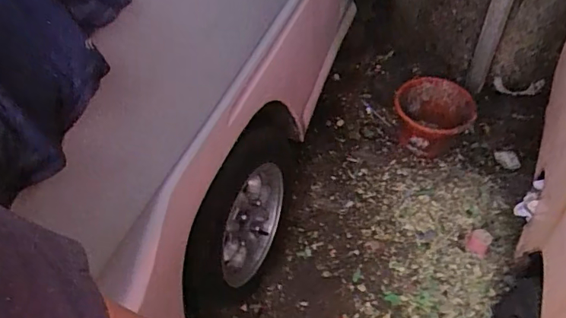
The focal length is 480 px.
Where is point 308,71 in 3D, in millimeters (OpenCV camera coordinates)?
(69, -237, 1315)

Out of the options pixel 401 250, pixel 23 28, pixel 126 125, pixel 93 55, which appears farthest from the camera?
pixel 401 250

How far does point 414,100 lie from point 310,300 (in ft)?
2.597

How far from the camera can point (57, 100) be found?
529 mm

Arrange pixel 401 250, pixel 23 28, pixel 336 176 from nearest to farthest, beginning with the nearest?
pixel 23 28 < pixel 401 250 < pixel 336 176

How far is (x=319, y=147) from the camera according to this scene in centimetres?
176.3

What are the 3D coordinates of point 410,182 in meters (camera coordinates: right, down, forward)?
(0.430, 0.078, 1.630)

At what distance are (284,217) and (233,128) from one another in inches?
26.14

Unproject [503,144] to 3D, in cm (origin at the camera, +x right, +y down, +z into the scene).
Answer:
(78.6, -5.0, 171.5)

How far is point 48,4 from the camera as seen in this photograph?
511mm

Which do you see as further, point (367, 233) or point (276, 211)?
point (367, 233)

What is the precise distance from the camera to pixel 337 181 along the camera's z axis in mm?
1651

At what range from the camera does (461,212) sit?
155.6cm

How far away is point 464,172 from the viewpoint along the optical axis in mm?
1678

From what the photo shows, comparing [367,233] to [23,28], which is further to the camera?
[367,233]

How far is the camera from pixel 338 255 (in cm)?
148.0

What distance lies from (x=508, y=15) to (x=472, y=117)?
1.339ft

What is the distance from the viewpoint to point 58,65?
0.525m

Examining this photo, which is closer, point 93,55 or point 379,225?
point 93,55

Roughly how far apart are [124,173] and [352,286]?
2.961 feet

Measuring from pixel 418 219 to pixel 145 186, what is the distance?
3.386 feet

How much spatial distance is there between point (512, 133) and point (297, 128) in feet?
2.886

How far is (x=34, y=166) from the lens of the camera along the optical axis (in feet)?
1.714
